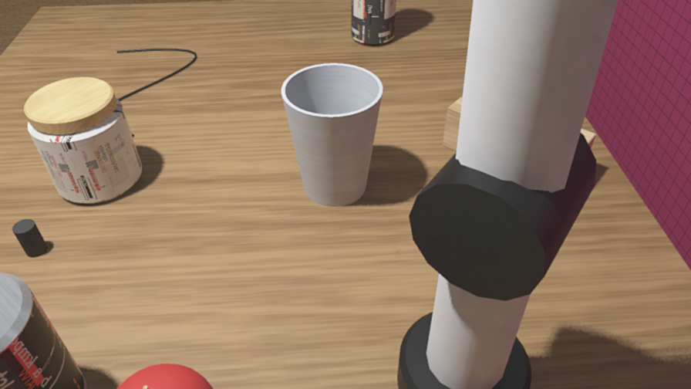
The camera sees pixel [448, 147] at a depth of 60.8cm.
As far as I can tell, the jar at [83, 139] is 49.4cm from the camera.
Measured from the camera, the closer of the cup at [336, 136] and pixel [145, 88] is the cup at [336, 136].
